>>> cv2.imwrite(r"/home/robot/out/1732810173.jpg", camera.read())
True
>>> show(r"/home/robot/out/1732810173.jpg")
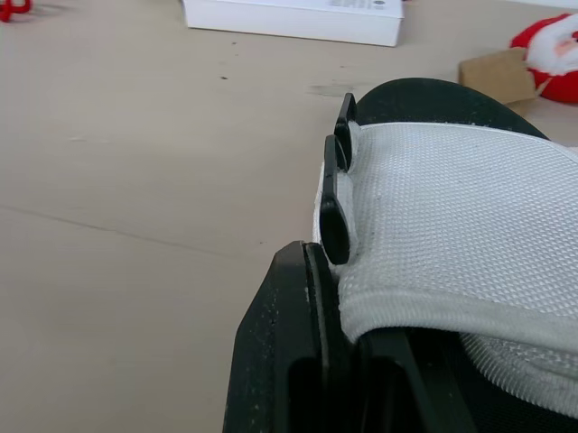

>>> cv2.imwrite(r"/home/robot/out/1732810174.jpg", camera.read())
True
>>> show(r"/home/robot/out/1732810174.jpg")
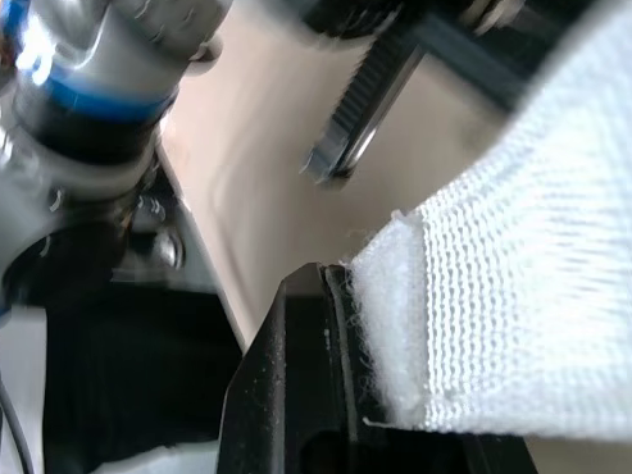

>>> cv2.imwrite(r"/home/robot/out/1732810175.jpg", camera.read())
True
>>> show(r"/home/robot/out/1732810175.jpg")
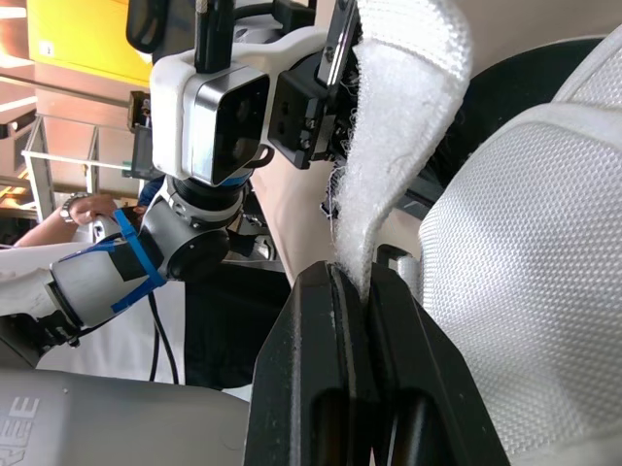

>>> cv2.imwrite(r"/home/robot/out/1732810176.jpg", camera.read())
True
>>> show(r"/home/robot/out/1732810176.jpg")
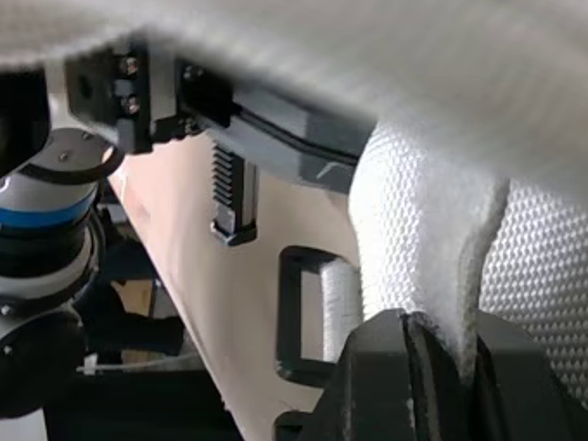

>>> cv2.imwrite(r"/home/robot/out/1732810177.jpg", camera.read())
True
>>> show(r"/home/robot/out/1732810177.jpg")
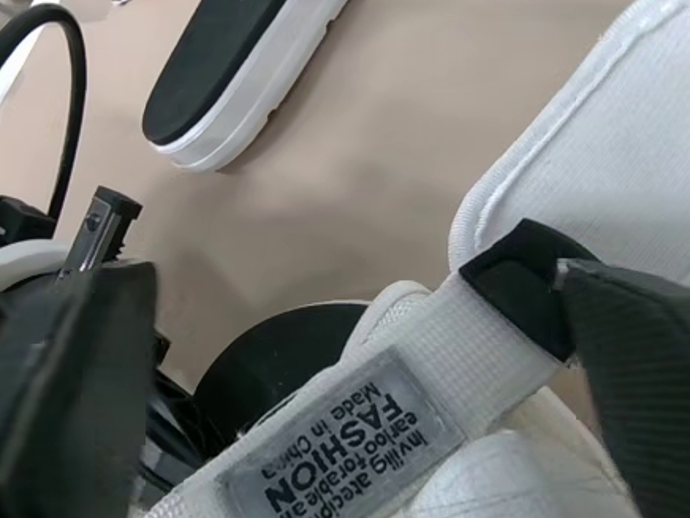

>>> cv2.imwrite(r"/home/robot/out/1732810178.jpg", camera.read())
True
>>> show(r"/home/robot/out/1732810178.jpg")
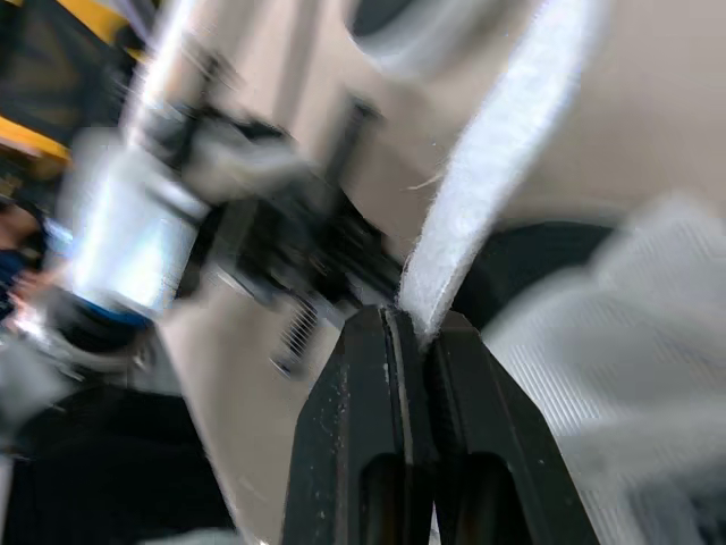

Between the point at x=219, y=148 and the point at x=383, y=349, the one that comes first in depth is the point at x=383, y=349.
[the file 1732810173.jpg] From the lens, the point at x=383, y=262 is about 7 cm away.
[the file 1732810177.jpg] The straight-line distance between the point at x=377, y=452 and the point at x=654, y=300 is 5 cm.
